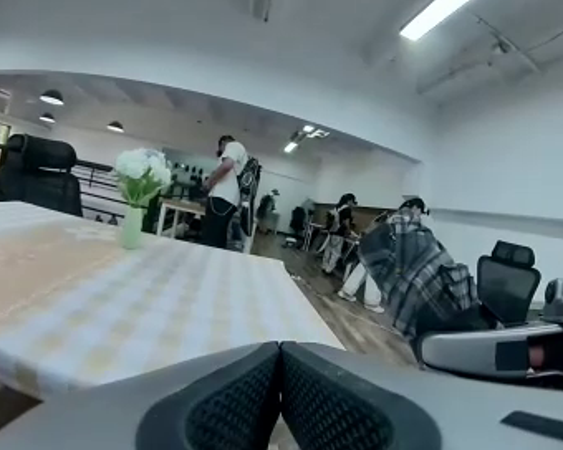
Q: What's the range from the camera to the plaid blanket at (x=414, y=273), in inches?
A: 7.3
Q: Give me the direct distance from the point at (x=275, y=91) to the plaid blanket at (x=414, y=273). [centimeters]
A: 342.3
